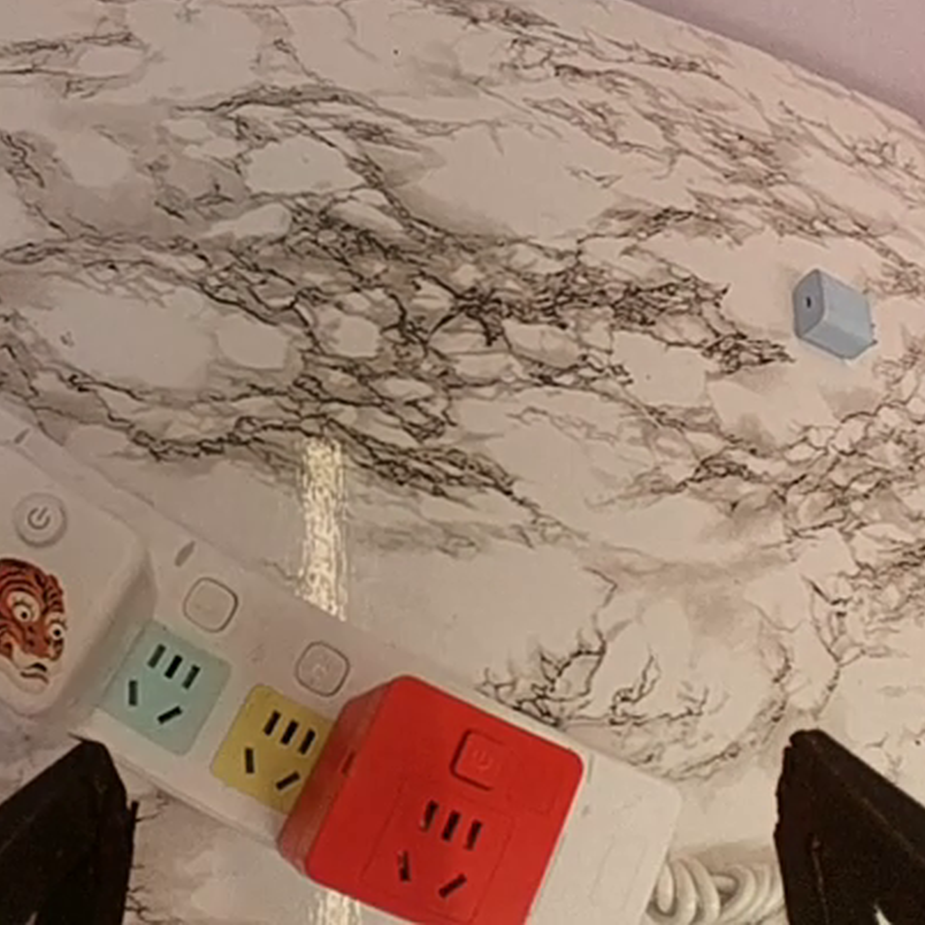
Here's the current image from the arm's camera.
Input: Is the claw hovering to the left of the power strip located at (212,682)? (Y/N)
Output: N
Input: The power strip located at (212,682) is the destination. Which way should the red socket block located at (433,808) be pushed: left or right?
Output: Left
